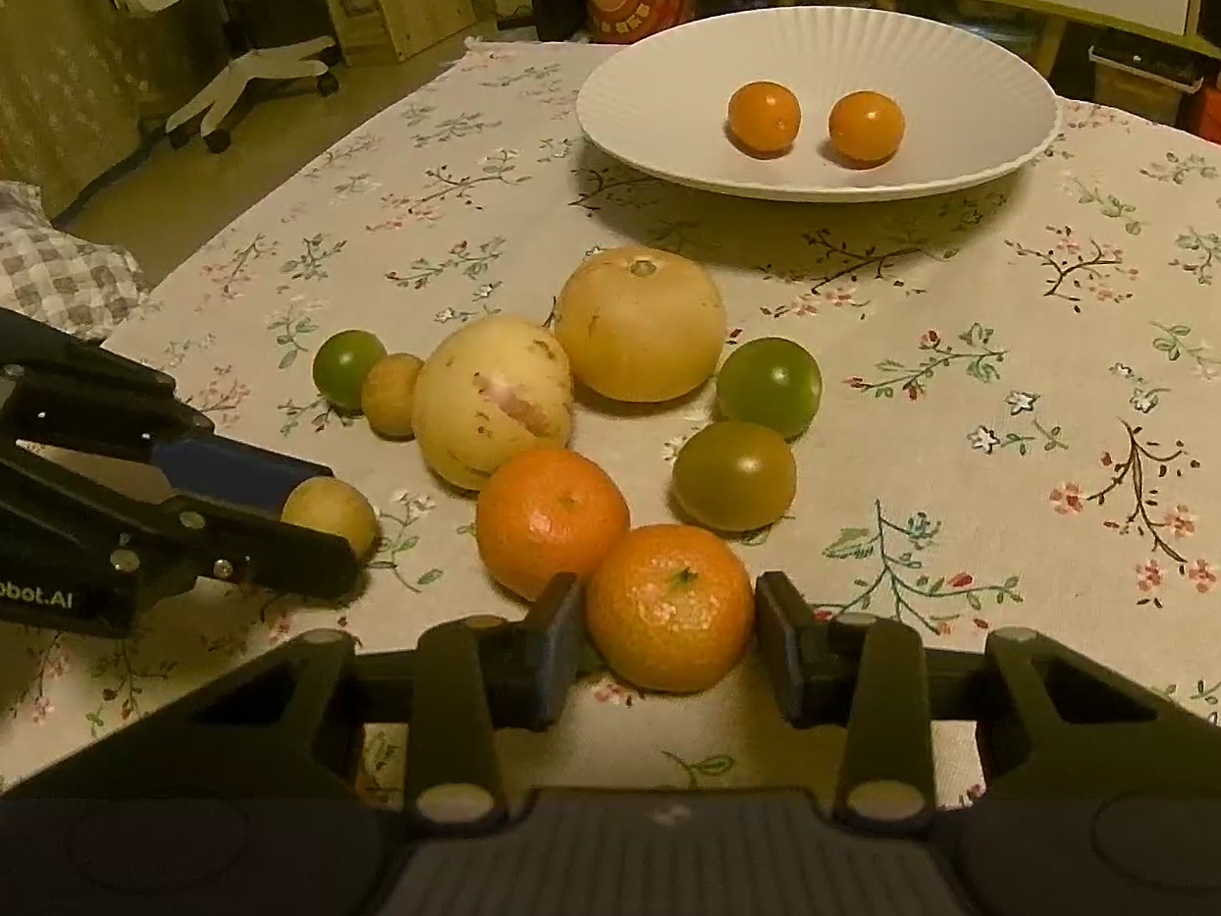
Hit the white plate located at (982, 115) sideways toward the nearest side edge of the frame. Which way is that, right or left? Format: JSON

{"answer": "right"}

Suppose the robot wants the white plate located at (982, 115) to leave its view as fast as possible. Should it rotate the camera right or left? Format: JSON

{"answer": "left"}

